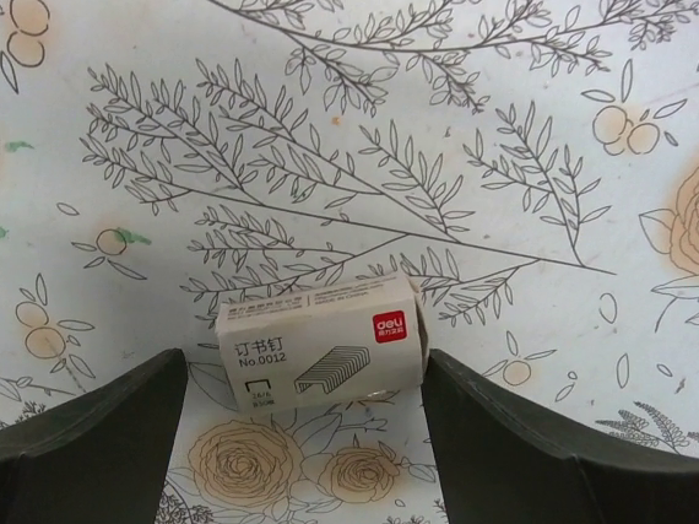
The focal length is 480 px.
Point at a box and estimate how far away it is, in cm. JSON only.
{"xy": [340, 342], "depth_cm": 13.1}
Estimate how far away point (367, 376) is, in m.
0.135
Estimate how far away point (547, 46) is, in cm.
11.9
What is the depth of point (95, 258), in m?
0.140
